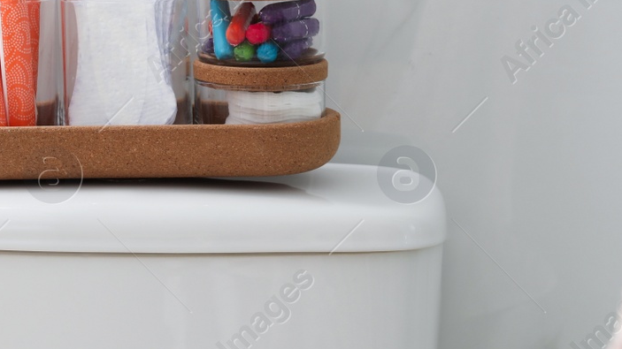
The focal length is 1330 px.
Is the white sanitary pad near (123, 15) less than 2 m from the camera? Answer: Yes.
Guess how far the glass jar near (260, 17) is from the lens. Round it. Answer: 0.85 m.
